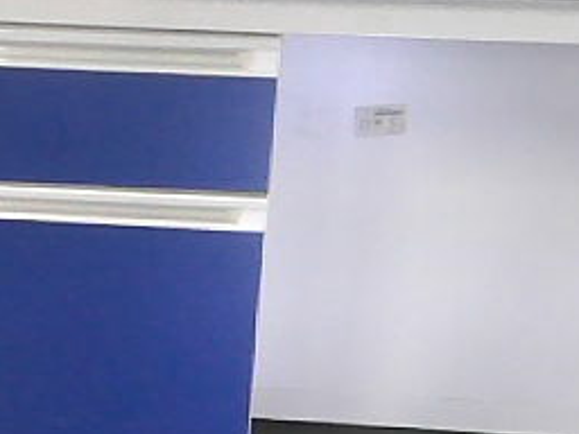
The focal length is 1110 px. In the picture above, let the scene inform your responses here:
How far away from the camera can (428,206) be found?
4.485ft

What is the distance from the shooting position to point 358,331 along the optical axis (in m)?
1.45

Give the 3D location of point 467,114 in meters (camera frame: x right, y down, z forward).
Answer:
(0.199, -0.116, 1.313)

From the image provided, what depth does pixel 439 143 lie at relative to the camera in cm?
132.9

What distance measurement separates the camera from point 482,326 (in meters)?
1.44

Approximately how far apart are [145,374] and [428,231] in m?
0.46

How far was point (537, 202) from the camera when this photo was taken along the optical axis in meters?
1.36

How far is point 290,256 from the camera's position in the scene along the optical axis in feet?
4.60

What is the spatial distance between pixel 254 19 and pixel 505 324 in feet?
2.24

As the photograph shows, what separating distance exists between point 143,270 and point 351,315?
0.48m

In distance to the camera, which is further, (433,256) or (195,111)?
(433,256)

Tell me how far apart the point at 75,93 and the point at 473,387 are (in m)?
0.77

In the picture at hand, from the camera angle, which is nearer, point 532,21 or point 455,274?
point 532,21

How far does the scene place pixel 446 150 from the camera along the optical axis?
1.33 meters

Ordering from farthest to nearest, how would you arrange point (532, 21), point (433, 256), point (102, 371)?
point (433, 256) > point (102, 371) > point (532, 21)

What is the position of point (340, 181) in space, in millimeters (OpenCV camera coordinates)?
(60, -41, 1352)

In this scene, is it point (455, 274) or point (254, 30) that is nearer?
point (254, 30)

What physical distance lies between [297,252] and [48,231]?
46.6 centimetres

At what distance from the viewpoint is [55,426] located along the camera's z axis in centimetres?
109.3

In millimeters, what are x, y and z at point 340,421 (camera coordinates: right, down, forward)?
(69, 278, 1513)

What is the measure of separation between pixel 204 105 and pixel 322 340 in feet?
1.92

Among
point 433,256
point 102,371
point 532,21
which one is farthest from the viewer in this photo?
point 433,256

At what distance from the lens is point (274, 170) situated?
1.34 meters
